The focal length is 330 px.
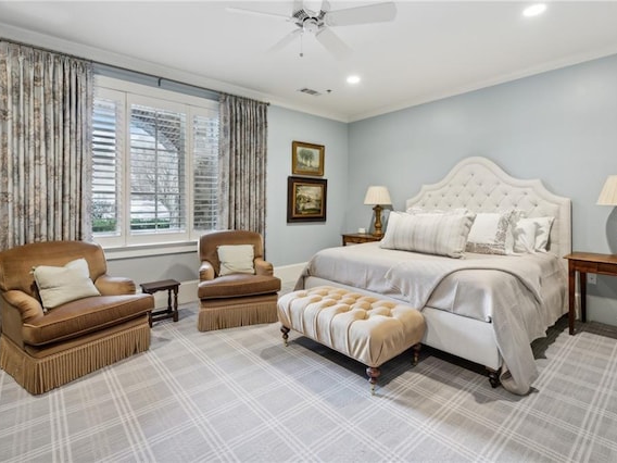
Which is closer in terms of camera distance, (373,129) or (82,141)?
(82,141)

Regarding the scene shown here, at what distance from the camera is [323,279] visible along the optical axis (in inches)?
141

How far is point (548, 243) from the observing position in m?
3.69

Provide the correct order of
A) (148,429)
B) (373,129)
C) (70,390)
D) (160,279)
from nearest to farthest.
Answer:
(148,429) < (70,390) < (160,279) < (373,129)

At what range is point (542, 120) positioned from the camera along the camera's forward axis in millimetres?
3795

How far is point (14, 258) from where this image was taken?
2620 mm

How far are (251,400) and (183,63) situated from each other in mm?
3544

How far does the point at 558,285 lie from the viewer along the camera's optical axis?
3.35 metres

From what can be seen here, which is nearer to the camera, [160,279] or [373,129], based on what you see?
[160,279]

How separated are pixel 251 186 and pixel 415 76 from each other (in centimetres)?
251

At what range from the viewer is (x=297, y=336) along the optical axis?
317 cm

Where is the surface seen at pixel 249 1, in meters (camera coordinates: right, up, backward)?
(-0.47, 1.81, -2.60)

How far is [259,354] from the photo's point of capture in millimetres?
2794

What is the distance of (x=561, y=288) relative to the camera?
3.36 metres

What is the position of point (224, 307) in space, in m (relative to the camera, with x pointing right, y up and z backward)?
(-0.85, -0.76, -3.34)

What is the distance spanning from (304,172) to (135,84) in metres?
2.62

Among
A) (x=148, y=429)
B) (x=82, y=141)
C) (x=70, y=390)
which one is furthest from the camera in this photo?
(x=82, y=141)

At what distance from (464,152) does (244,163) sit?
9.72 feet

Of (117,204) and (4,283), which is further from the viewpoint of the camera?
(117,204)

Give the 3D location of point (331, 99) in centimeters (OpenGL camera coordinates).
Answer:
(35, 199, -501)

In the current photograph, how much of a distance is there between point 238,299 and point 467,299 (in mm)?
2118

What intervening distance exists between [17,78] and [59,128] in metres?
0.48

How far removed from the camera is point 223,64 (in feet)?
12.3
